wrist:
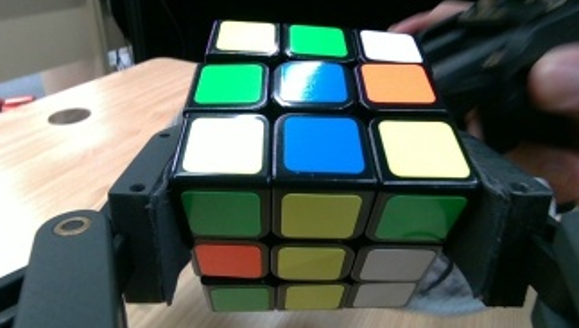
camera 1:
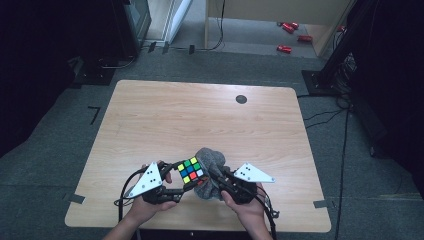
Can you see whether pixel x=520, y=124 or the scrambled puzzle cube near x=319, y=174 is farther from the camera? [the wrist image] pixel x=520, y=124
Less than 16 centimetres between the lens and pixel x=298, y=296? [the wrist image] yes
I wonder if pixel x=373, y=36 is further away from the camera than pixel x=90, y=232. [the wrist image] yes
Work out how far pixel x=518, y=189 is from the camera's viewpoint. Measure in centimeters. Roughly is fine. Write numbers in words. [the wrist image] eight centimetres
